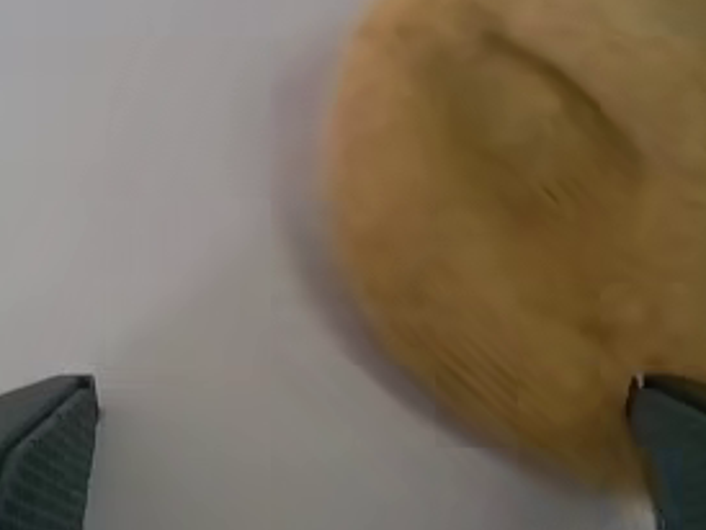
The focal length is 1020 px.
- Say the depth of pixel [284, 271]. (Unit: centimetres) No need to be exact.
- About 11 centimetres from the camera.
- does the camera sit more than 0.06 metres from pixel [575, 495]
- Yep
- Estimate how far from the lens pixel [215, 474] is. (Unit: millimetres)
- 100 millimetres or so.
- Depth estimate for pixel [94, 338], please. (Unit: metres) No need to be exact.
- I'd say 0.10 metres.
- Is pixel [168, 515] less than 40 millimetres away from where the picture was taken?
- Nope
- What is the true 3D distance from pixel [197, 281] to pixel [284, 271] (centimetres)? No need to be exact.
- Around 1 centimetre.
